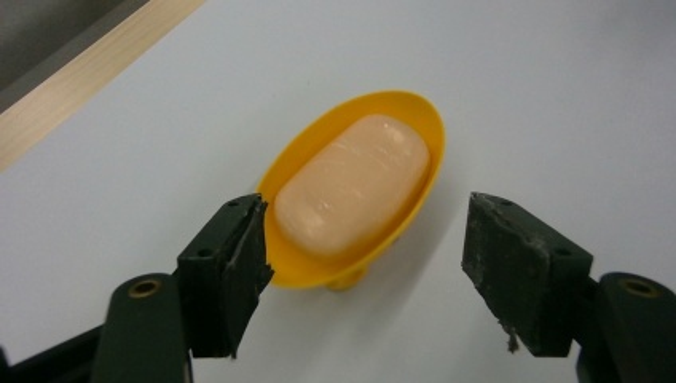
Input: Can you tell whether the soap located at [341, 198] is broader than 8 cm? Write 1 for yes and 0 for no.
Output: 0
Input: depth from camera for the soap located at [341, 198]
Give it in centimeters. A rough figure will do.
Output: Roughly 19 cm
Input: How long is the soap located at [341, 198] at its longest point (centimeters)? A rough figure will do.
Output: Roughly 9 cm
